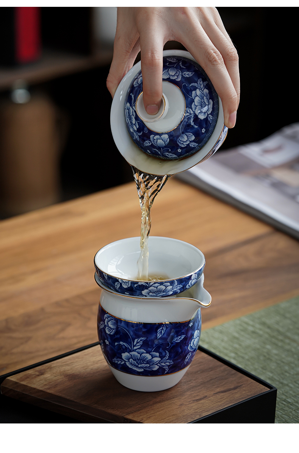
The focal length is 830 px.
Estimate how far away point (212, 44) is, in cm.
61.6
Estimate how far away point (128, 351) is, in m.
0.627
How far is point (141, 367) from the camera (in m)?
0.630
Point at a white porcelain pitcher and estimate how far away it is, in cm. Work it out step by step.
Location: (150, 319)
Edge pixels: (142, 390), (161, 238)
Span in the image = sqrt((161 - 142)^2 + (390 - 238)^2) = 153 px
Real span ≈ 11.5 cm
Distance from the camera = focal length * real span / span in the image = 830 * 11.5 / 153 = 62.4 cm
